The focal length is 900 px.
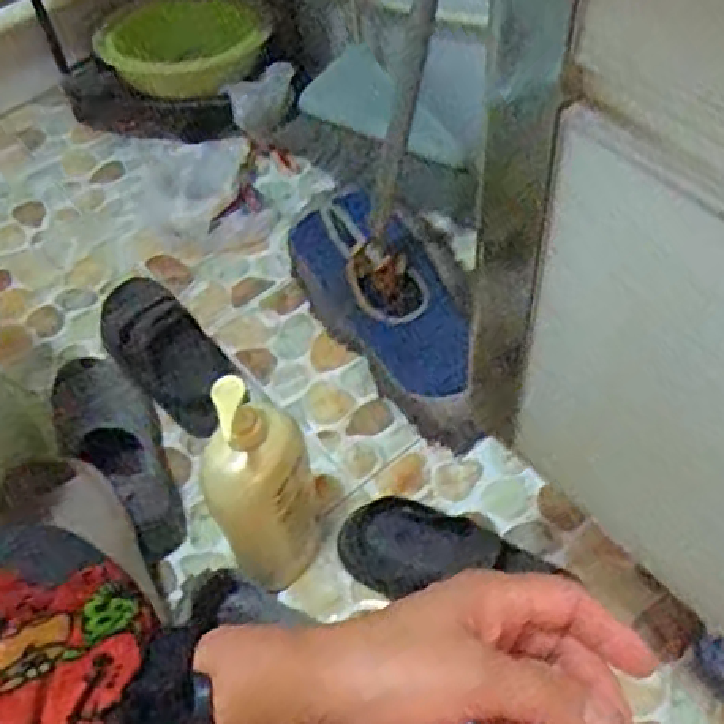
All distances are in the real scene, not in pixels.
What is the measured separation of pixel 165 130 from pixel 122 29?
199 mm

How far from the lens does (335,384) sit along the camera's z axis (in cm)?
109.1

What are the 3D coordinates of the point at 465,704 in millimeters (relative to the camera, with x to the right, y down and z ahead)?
(39, 130, 344)

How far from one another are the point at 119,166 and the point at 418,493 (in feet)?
2.351

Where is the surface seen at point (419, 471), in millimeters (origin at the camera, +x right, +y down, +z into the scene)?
(64, 122, 1005)

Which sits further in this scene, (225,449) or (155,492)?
(155,492)

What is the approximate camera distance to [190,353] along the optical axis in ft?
3.540

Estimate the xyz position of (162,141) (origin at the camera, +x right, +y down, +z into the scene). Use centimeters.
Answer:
(-29.6, -32.7, 133.6)

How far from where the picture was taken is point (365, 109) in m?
1.244

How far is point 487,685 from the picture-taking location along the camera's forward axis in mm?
347

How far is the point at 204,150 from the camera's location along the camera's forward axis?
3.996ft

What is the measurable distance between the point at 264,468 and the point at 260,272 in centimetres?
48.3

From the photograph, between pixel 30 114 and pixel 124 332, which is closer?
pixel 124 332

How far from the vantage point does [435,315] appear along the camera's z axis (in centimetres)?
108.0

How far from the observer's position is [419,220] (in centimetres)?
109.8

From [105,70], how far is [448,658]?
45.24 inches

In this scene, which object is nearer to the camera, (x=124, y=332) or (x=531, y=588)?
(x=531, y=588)

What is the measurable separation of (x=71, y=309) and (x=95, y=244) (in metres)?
0.130

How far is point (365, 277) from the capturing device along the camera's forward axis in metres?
1.116

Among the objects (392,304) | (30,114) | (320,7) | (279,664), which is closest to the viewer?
(279,664)

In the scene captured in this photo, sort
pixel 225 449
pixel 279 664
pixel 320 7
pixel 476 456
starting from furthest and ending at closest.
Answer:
1. pixel 320 7
2. pixel 476 456
3. pixel 225 449
4. pixel 279 664

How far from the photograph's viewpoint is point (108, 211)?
1.292m

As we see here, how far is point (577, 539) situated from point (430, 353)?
269 mm
